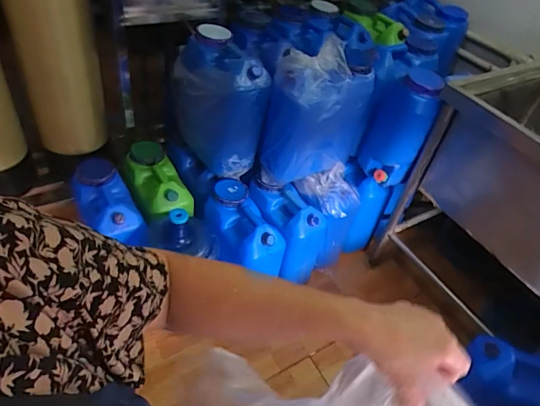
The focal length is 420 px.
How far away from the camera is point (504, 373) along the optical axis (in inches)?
46.19

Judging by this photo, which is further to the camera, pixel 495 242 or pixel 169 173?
pixel 169 173

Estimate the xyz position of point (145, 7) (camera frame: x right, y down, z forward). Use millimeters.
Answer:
(-421, -659, 1413)

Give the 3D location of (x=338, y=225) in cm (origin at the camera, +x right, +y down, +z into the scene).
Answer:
(26.5, 8.5, 160.8)

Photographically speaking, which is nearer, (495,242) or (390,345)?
(390,345)

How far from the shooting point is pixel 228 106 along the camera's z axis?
1349 millimetres

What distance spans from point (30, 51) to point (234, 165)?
29.35 inches

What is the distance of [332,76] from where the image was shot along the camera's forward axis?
1324mm

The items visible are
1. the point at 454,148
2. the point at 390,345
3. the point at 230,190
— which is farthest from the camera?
the point at 230,190

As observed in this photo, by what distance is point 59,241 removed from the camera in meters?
0.285

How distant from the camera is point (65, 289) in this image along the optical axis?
26.6cm

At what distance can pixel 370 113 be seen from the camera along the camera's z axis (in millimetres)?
1521

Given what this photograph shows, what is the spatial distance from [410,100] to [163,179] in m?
0.915

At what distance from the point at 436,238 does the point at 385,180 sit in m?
0.596

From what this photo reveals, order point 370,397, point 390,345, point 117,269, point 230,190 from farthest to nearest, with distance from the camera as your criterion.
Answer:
point 230,190 > point 370,397 > point 390,345 > point 117,269

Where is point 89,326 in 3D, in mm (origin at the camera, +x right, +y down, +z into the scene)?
(-130, 89, 302)

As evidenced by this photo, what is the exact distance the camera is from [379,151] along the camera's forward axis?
5.167 ft

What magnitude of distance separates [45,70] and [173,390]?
4.016 feet

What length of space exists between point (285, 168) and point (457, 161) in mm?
587

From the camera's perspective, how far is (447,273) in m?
2.005

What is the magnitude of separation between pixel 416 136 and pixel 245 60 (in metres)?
0.634

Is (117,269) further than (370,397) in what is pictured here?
No

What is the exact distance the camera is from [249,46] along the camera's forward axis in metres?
1.493
